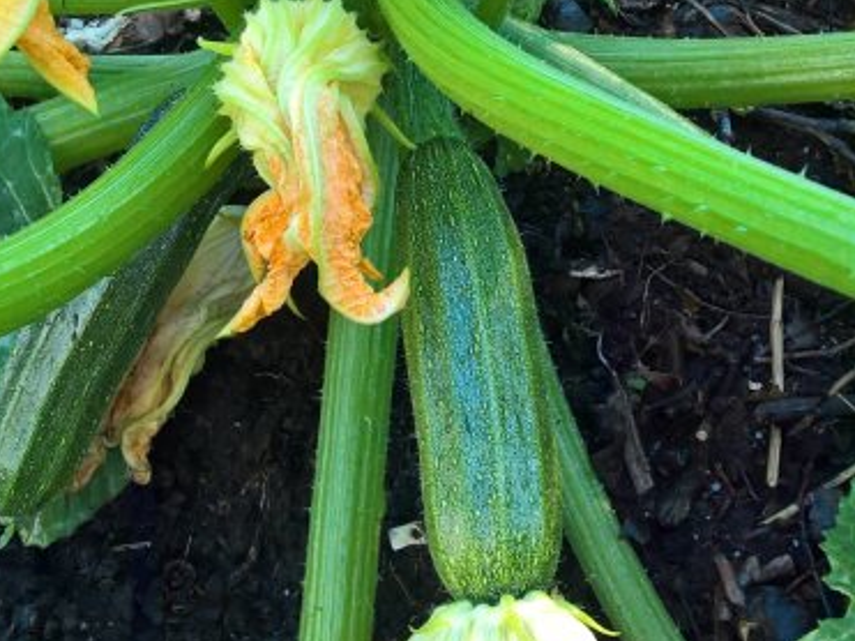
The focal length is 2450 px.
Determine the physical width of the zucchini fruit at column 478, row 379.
1.6 in.
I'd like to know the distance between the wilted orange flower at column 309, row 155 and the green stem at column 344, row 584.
6.4 in.
